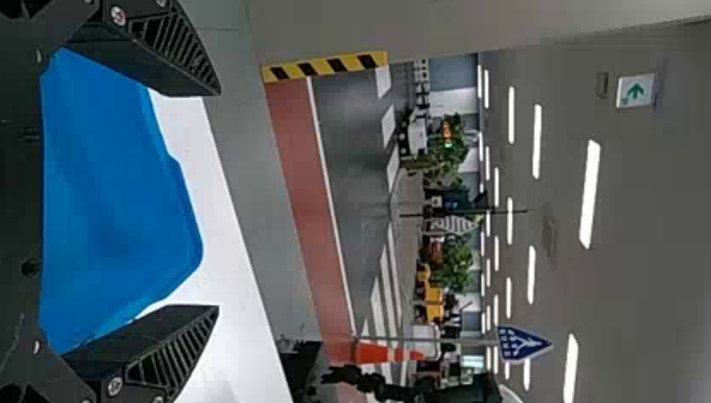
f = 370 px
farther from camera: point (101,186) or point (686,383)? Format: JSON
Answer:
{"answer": "point (686,383)"}
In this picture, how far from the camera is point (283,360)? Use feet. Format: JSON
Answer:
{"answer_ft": 6.9}
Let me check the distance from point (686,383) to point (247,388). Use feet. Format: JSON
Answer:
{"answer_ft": 11.3}
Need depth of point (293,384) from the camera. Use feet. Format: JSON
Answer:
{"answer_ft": 6.3}
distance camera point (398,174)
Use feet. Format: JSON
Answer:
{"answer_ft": 28.6}
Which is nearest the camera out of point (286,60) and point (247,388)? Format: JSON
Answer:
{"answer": "point (247,388)"}
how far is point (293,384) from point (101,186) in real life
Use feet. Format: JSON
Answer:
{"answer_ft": 6.0}
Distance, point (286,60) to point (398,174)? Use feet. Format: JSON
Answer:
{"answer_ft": 21.6}
